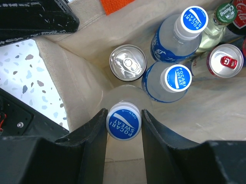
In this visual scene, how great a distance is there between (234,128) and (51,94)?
14.82 inches

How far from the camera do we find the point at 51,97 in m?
0.38

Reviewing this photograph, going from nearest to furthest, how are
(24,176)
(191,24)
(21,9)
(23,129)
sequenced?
1. (24,176)
2. (21,9)
3. (191,24)
4. (23,129)

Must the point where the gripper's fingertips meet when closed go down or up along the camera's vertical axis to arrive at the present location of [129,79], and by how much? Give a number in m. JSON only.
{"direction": "up", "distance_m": 0.039}

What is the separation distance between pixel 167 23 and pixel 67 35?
0.13m

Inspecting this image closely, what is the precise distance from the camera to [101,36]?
17.2 centimetres

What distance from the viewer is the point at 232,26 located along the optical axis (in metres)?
0.23

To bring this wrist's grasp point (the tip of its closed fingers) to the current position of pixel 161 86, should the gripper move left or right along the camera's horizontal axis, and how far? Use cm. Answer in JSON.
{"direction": "right", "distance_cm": 4.4}

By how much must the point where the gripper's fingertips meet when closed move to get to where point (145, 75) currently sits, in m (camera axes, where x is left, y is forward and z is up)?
(-0.029, 0.065, 0.044)

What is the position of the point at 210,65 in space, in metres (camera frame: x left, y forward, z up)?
(-0.130, 0.232, 0.045)

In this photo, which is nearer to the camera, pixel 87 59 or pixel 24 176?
pixel 24 176

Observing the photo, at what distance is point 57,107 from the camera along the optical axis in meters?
0.38

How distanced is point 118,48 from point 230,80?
0.22m

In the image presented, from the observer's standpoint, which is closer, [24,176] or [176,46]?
[24,176]

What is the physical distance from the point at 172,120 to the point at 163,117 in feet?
0.08

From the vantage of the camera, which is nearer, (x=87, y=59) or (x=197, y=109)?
(x=87, y=59)

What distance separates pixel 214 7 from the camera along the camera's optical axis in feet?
0.75

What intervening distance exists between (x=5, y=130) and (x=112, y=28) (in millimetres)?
394

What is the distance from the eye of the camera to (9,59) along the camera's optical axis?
38.3cm

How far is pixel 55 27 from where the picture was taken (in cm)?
11.3

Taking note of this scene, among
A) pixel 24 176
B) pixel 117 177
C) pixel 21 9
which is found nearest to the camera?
pixel 24 176

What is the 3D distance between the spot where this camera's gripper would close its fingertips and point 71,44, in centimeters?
9.0

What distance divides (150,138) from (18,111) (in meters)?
0.41

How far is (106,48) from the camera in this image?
20.6cm

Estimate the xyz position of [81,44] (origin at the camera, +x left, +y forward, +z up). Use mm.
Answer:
(49, 168, 56)

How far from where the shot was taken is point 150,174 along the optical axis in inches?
3.55

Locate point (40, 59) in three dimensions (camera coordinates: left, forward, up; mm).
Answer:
(216, 379, 89)
